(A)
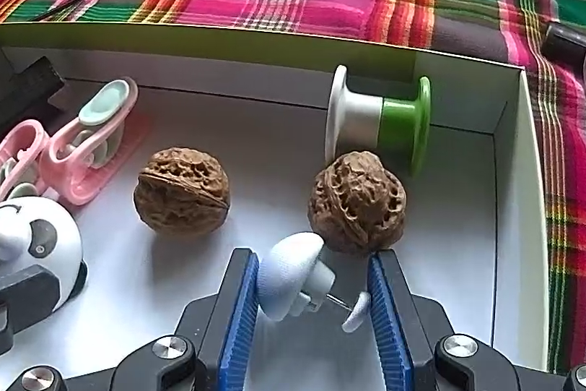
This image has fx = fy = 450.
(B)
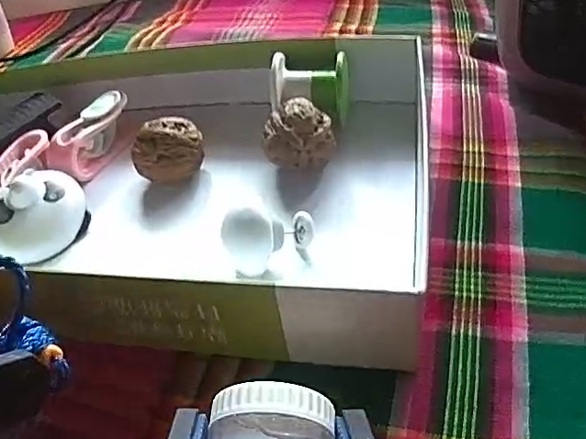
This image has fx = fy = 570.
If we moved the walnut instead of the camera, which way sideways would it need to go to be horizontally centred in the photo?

right

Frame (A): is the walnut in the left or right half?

left

